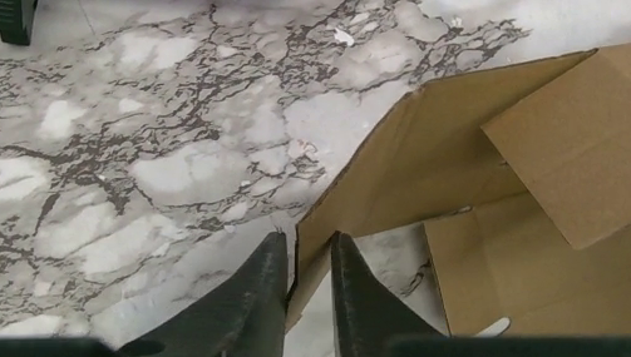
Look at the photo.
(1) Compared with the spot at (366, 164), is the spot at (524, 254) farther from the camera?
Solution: Yep.
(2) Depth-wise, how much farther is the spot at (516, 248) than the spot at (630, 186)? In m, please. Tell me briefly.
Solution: Close to 0.091 meters.
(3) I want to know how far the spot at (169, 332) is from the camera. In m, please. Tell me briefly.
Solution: 0.083 meters.
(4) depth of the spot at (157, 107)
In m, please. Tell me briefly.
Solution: Somewhere near 0.199 meters.
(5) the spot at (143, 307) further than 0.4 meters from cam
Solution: Nope.
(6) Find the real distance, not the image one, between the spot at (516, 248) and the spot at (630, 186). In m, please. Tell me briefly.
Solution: The distance is about 0.095 meters.
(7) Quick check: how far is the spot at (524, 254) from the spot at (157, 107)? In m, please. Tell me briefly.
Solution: They're about 0.156 meters apart.
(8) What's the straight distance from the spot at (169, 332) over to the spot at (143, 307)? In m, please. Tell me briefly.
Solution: Straight line: 0.110 meters.
